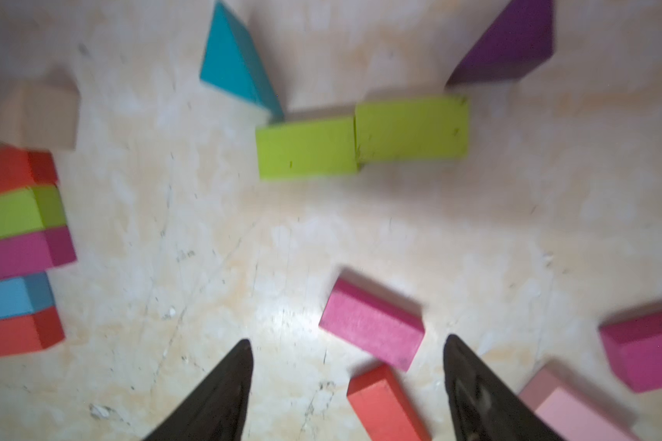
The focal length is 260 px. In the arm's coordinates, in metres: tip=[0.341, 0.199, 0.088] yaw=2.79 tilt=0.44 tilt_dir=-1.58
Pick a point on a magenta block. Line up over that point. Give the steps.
Magenta block: at (364, 320)
Spot straight below the gripper: (362, 290)
Error right in the image ≈ 0.003 m
Error up in the image ≈ -0.016 m
Image right, in the arm's axes = (cos(yaw), sin(yaw)) = (cos(2.79), sin(2.79)) = (-0.939, 0.344)
Image up, in the arm's axes = (-sin(yaw), cos(yaw)) = (-0.344, -0.939)
Move = error right · image right + error up · image up = 0.003 · (-0.939, 0.344) + (-0.016) · (-0.344, -0.939) = (0.003, 0.016) m
Goal = tip + move = (0.341, 0.199) + (0.003, 0.016) = (0.344, 0.215) m
Distance to move = √(0.003² + 0.016²) = 0.016 m
Lined up to begin with (within 0.02 m)? 0.016 < 0.02, so yes
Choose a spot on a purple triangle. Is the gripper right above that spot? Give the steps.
Purple triangle: at (514, 46)
Spot straight below the gripper: (362, 290)
Error right in the image ≈ 0.070 m
Error up in the image ≈ 0.119 m
Image right, in the arm's axes = (cos(yaw), sin(yaw)) = (cos(2.79), sin(2.79)) = (-0.939, 0.344)
Image up, in the arm's axes = (-sin(yaw), cos(yaw)) = (-0.344, -0.939)
Move = error right · image right + error up · image up = 0.070 · (-0.939, 0.344) + 0.119 · (-0.344, -0.939) = (-0.107, -0.088) m
Goal = tip + move = (0.341, 0.199) + (-0.107, -0.088) = (0.234, 0.111) m
Distance to move = √((-0.107)² + (-0.088)²) = 0.139 m
Lined up (within 0.02 m)? 0.139 ≥ 0.02, so no
